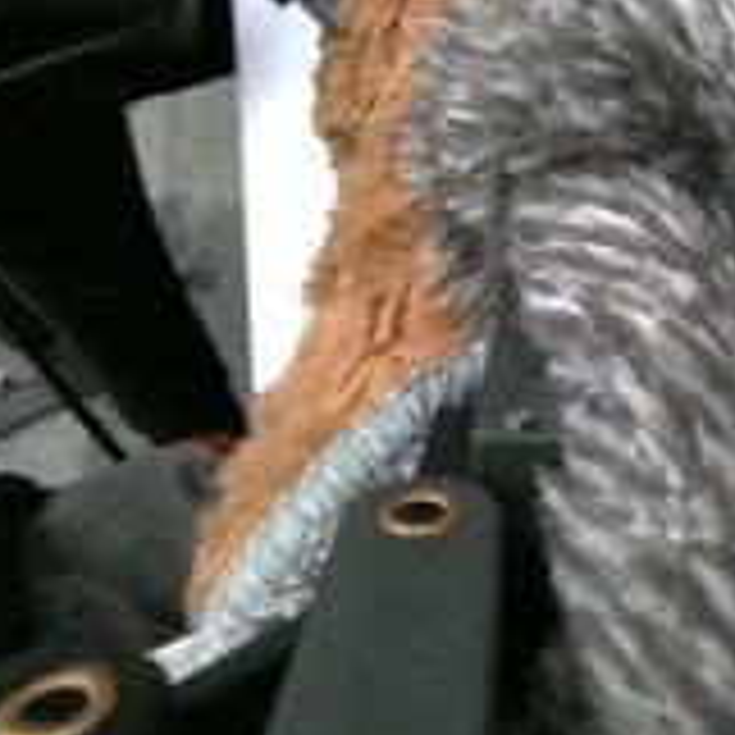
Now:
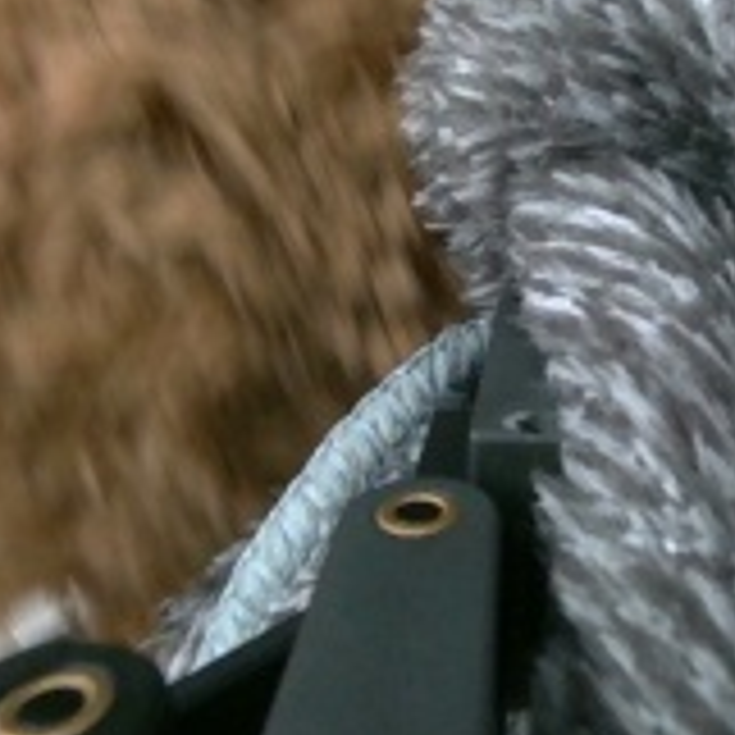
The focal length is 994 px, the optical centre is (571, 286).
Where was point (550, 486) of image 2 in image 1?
moved
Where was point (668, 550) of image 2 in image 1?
moved
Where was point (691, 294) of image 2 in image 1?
moved
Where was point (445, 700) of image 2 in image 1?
on the gripper
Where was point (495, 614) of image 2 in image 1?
on the gripper
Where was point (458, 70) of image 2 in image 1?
moved
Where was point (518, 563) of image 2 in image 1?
on the gripper
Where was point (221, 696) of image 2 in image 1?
on the gripper
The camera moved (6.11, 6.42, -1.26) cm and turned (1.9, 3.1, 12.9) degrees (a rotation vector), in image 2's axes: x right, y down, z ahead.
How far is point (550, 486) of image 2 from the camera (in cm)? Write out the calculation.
Match in image 1: it moved, so can't triangulate
Estimated depth ≈ 7.4 cm
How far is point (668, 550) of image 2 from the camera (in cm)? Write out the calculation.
Match in image 1: it moved, so can't triangulate
Estimated depth ≈ 6.7 cm
